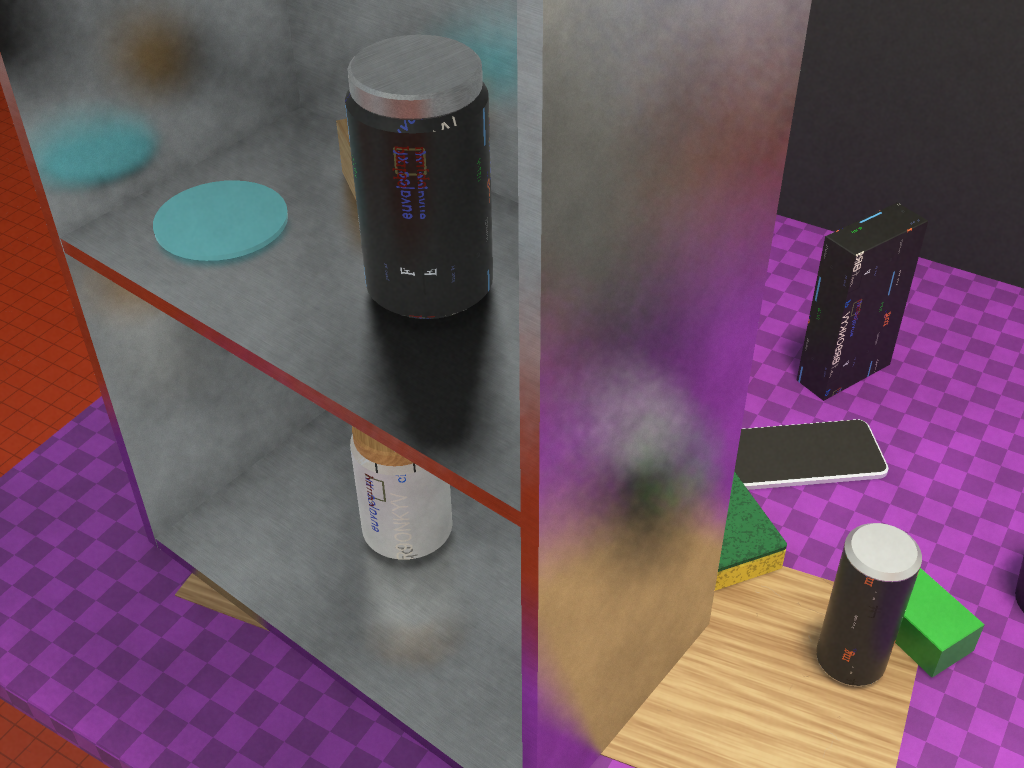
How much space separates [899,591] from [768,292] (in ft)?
1.656

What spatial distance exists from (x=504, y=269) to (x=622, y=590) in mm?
219

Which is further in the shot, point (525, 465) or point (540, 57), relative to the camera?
point (525, 465)

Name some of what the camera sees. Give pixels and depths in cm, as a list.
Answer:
- jar (422, 174): 66.7 cm
- coaster (220, 220): 81.8 cm

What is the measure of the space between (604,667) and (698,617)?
0.153 metres

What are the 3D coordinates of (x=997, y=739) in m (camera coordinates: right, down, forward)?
(0.356, 0.261, 0.885)

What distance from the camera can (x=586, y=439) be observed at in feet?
2.040

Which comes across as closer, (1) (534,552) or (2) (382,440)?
(1) (534,552)

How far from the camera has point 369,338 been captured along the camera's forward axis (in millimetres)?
730

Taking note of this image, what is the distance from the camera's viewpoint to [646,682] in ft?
2.928

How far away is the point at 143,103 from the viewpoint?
81.9 cm

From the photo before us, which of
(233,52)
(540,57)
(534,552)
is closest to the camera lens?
(540,57)

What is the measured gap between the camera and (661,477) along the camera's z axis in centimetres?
73.4

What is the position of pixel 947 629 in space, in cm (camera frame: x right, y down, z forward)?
(33.0, 18.6, 91.3)

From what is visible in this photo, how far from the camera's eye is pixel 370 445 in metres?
0.920

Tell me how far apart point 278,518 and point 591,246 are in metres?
0.577

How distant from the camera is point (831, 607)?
2.913 feet

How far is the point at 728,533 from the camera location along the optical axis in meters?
0.991
